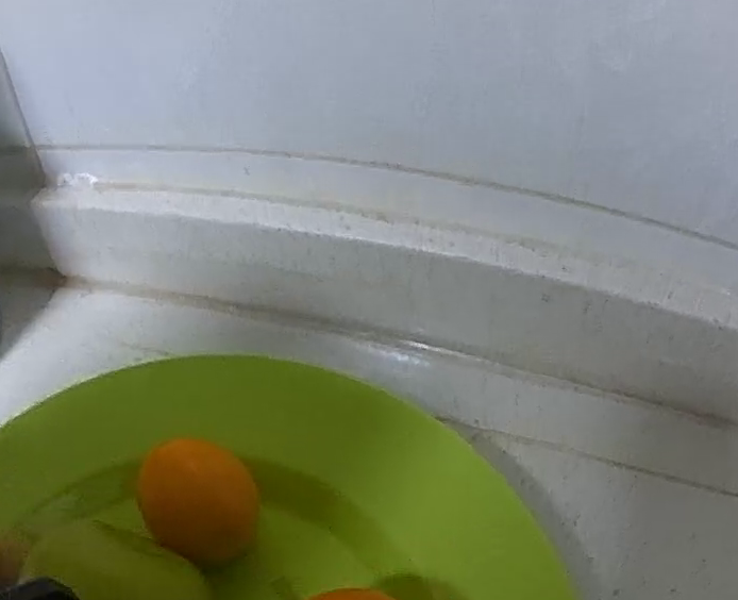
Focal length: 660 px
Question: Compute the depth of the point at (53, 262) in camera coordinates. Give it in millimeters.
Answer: The z-distance from the camera to the point at (53, 262) is 277 mm.

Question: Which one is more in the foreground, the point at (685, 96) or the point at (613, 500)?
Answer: Between the point at (685, 96) and the point at (613, 500), the one that comes first in depth is the point at (685, 96).

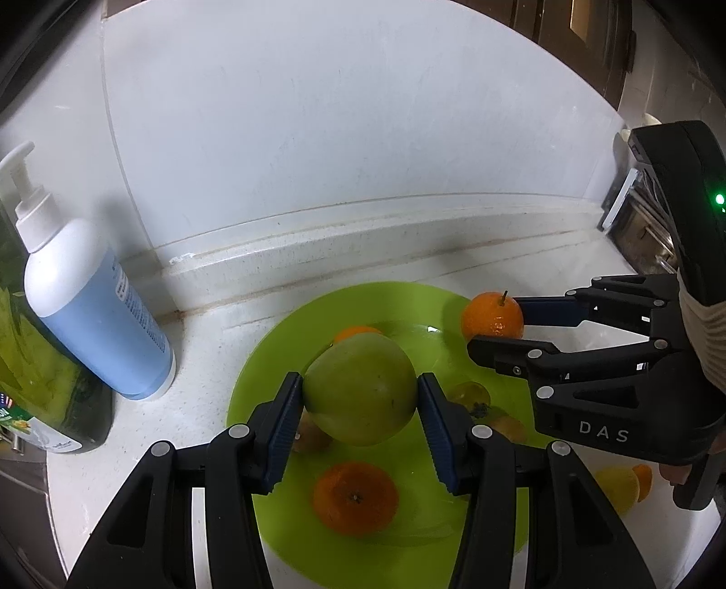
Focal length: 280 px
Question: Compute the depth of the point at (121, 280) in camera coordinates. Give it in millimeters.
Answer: The z-distance from the camera to the point at (121, 280) is 110 mm.

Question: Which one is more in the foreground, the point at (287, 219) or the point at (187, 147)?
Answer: Between the point at (287, 219) and the point at (187, 147), the one that comes first in depth is the point at (187, 147).

